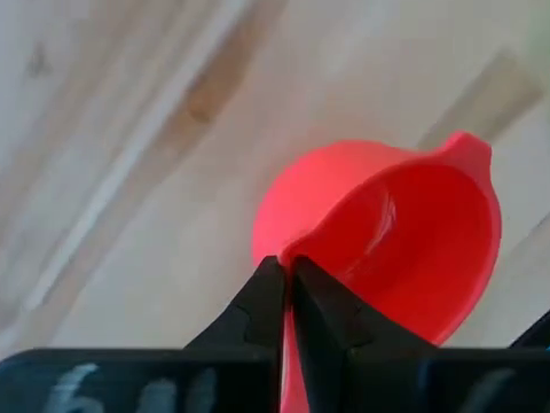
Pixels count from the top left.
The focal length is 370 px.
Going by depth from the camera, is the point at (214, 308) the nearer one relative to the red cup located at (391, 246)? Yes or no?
No.
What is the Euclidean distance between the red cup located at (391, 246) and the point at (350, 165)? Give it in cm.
The distance separating the red cup located at (391, 246) and the point at (350, 165) is roughly 5.6 centimetres.
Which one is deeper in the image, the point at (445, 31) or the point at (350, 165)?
Measured from the camera, the farther of the point at (350, 165) and the point at (445, 31) is the point at (445, 31).
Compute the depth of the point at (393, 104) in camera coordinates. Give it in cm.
The distance from the camera to the point at (393, 104) is 16.6 centimetres.
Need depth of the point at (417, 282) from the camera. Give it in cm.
The point at (417, 282) lies at roughly 14.6 centimetres from the camera.
